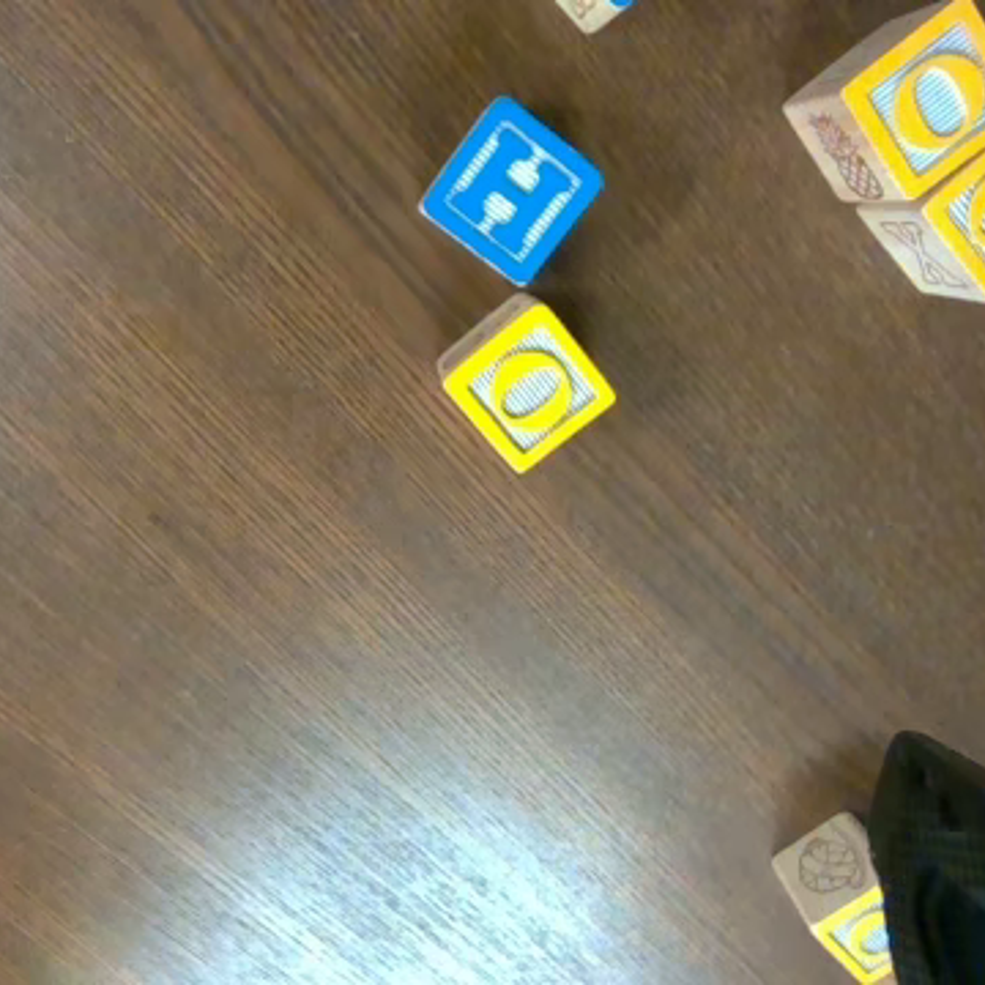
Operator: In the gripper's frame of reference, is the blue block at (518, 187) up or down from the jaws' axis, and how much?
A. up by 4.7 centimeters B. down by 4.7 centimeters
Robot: A. up by 4.7 centimeters
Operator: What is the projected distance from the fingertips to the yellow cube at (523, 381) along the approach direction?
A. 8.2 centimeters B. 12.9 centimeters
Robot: B. 12.9 centimeters
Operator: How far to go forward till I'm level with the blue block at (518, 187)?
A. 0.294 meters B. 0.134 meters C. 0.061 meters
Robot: B. 0.134 meters
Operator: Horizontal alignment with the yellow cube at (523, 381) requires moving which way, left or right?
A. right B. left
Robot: A. right
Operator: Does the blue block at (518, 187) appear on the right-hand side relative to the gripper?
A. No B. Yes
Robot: B. Yes
